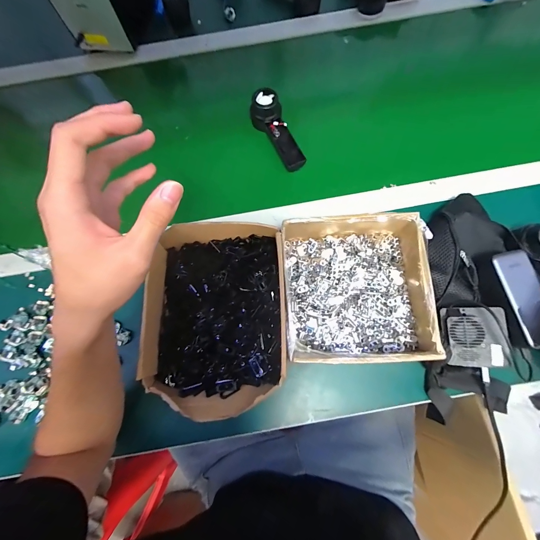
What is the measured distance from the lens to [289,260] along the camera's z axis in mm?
430

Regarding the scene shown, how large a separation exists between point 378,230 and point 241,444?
47.0 cm

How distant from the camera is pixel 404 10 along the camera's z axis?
0.598m

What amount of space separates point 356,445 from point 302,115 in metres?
1.274

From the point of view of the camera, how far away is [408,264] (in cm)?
41.1

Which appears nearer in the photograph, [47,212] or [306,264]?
[47,212]

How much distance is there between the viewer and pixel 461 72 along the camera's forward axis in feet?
3.129

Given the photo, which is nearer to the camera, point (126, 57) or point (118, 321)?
point (118, 321)

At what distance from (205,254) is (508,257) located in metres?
0.442

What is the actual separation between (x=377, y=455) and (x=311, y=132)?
1.226 metres

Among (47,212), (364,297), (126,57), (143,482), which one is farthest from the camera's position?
(143,482)

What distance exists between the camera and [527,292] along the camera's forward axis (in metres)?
0.365

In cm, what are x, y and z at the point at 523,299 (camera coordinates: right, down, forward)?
(34.8, 4.0, 36.3)

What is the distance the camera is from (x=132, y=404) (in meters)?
0.401

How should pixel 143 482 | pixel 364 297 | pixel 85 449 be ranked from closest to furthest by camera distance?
1. pixel 85 449
2. pixel 364 297
3. pixel 143 482

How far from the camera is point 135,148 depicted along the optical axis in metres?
0.217

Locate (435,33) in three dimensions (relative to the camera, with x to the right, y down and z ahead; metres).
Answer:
(0.568, -0.810, 0.904)

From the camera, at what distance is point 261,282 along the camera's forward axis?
16.10 inches

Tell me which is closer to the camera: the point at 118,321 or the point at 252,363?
the point at 252,363

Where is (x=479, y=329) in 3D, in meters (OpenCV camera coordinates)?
(0.270, 0.077, 0.342)

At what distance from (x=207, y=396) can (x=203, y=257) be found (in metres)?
0.205

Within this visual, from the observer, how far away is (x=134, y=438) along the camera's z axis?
378 mm

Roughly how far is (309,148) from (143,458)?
1373 millimetres
